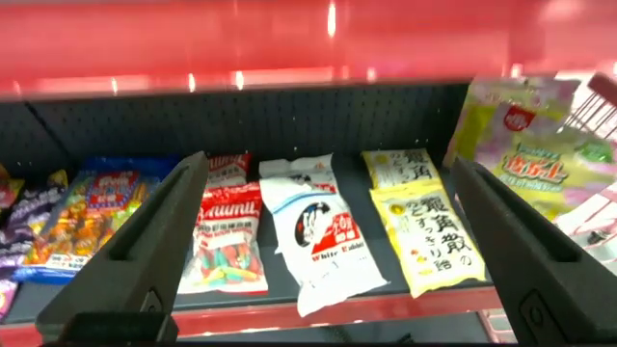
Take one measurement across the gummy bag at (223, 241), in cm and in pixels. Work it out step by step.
Actual size ≈ 16.1 cm
Endpoints: (223, 187), (223, 290)
Size in pixels = 290 - 187 = 103 px
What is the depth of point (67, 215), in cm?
48.1
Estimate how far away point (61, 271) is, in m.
0.432
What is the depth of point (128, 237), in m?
0.084
